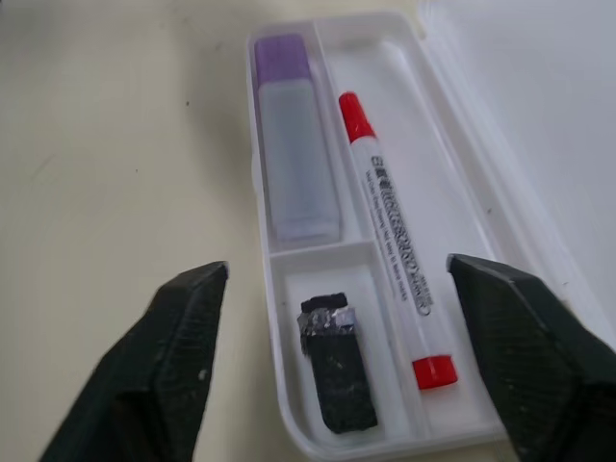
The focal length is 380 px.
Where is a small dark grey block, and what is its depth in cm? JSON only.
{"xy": [335, 367], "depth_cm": 12.1}
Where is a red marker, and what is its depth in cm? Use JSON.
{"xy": [395, 241], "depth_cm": 14.0}
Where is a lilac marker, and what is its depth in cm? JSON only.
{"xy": [295, 165], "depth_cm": 15.4}
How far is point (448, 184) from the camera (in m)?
0.168
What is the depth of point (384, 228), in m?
0.143
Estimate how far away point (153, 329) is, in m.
0.066
